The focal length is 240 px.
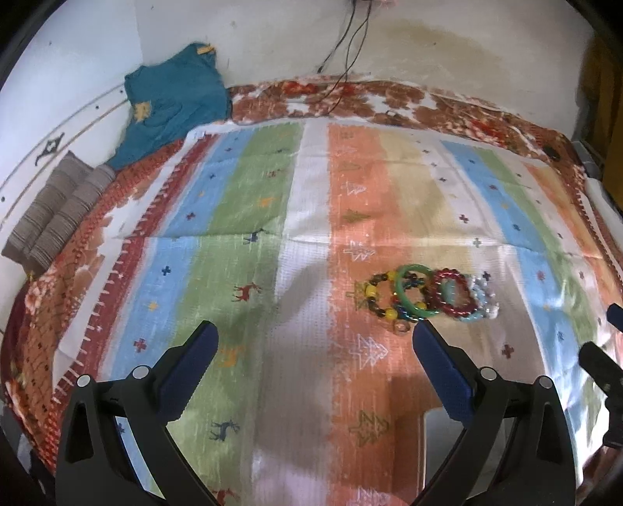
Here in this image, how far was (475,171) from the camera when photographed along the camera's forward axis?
453 millimetres

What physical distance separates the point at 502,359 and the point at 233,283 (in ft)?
1.158

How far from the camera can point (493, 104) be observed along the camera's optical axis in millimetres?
646

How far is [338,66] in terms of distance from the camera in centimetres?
68.4

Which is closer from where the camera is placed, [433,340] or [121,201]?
[433,340]

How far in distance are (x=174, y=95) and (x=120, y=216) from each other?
50.0 cm

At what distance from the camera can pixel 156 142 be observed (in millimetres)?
527

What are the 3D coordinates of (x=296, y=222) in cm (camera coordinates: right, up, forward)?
(-2.8, 4.9, 34.0)

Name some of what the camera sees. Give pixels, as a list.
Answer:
- green bangle [414,268]

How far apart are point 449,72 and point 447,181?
0.648m

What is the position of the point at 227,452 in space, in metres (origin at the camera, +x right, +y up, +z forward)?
(-0.083, -0.184, 0.158)

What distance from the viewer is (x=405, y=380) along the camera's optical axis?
21.2cm

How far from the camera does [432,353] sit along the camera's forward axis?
0.086 meters

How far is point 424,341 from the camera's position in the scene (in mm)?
96

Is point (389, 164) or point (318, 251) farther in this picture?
point (389, 164)

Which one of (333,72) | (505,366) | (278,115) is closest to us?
(505,366)

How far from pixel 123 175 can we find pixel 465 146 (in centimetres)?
95.7

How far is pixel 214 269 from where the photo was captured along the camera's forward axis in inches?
11.58
